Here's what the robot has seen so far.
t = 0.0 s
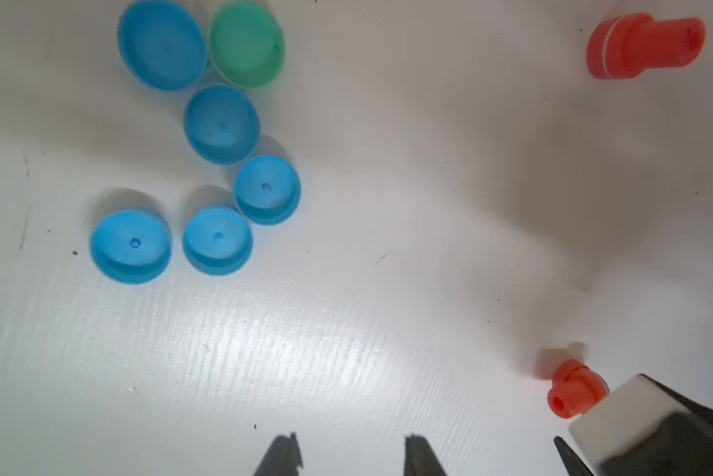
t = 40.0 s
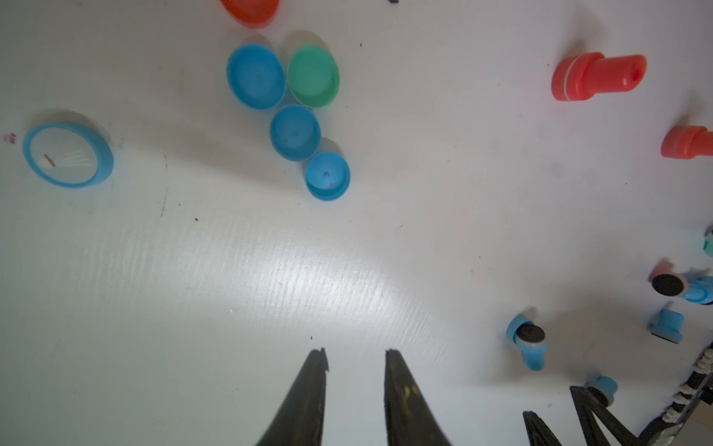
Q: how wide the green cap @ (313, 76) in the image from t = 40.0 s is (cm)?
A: It's about 2.6 centimeters across.
